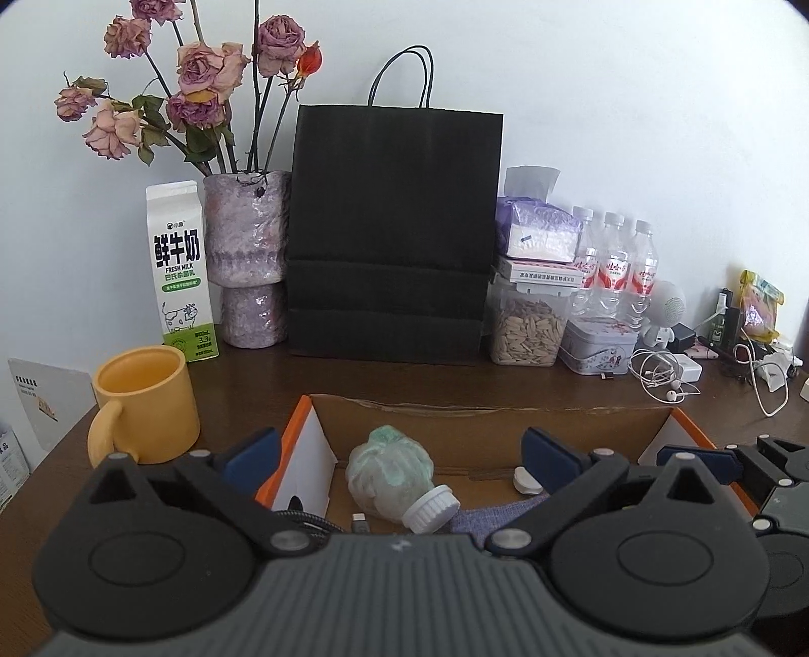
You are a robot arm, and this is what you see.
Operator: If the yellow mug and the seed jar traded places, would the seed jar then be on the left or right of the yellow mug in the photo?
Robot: Left.
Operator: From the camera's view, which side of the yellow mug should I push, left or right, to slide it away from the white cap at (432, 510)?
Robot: Right.
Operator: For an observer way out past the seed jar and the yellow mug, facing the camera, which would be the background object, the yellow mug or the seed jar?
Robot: The yellow mug.
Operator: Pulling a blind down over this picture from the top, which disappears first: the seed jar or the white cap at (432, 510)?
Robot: The seed jar.
